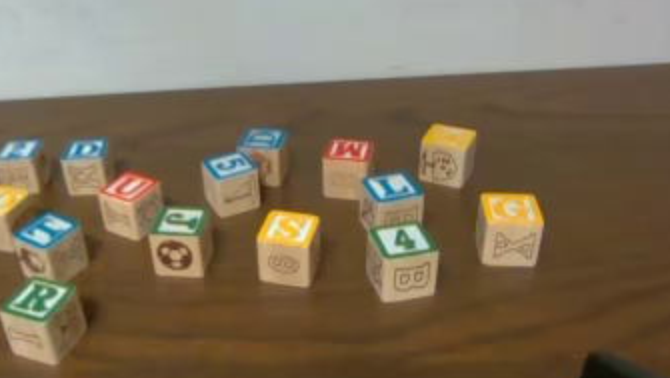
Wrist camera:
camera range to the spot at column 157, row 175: 0.472 meters
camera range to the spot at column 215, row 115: 0.559 meters
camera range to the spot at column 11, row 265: 0.380 meters
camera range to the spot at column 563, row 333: 0.343 meters
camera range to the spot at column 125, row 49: 0.584 meters
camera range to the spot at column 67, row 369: 0.311 meters
